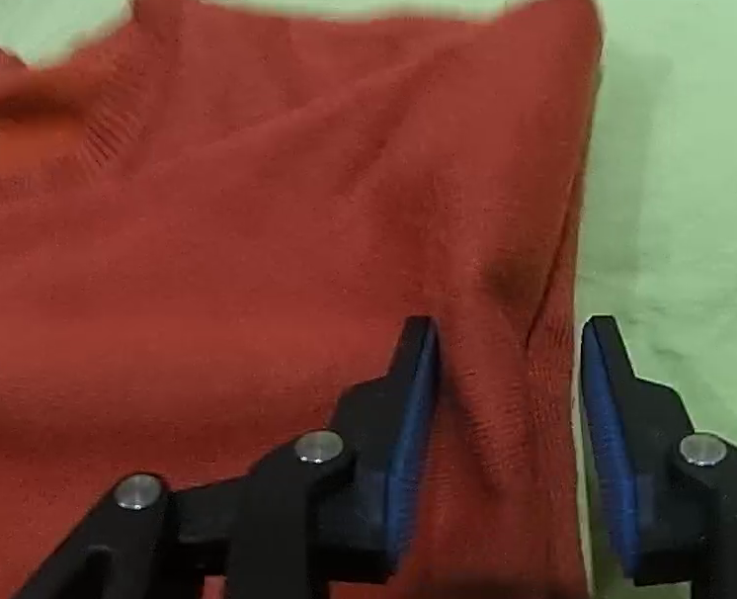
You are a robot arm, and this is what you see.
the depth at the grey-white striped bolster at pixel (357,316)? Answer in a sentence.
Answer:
This photo doesn't show any grey-white striped bolster.
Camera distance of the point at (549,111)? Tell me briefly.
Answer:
Around 121 mm.
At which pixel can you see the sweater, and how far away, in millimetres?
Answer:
(168,279), 144 mm
